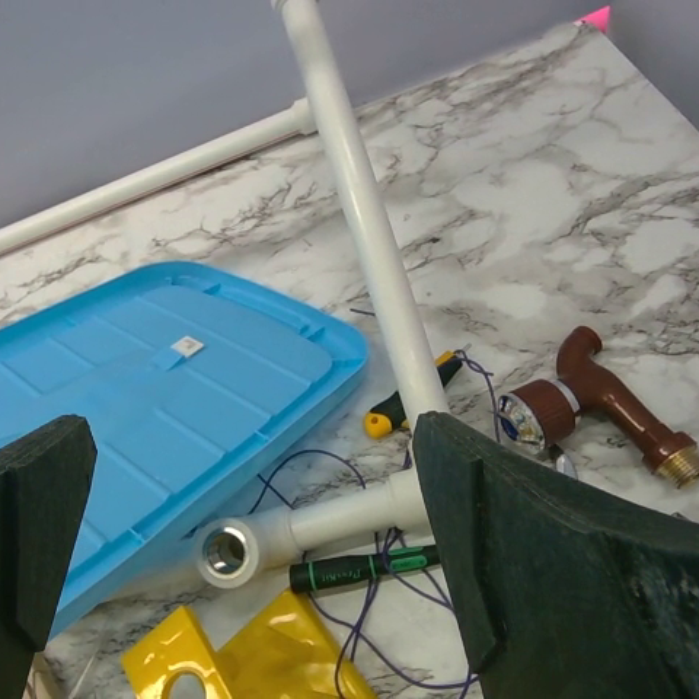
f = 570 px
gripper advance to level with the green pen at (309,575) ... 3.3 cm
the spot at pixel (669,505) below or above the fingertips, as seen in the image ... below
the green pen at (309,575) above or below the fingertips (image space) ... below
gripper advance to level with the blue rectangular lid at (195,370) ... 16.5 cm
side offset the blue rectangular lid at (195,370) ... left: 4.8 cm
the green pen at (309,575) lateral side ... right
